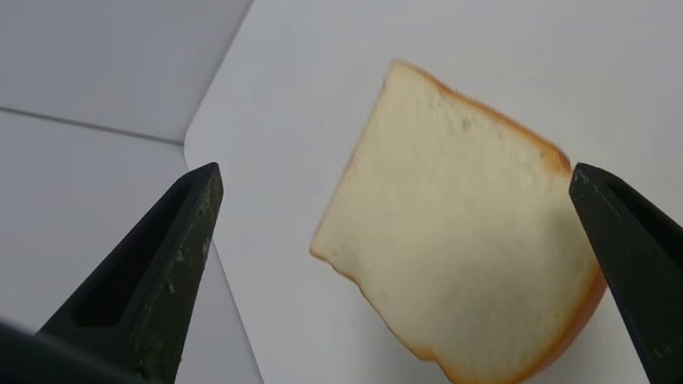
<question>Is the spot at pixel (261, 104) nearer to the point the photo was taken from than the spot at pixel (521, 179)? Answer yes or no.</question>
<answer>no</answer>
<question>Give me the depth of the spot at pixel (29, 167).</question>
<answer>approx. 17.2 inches</answer>
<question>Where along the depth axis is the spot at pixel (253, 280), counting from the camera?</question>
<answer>approx. 17.4 inches</answer>
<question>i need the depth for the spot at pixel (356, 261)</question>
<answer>approx. 9.3 inches</answer>
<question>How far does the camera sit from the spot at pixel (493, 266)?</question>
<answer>approx. 7.1 inches</answer>
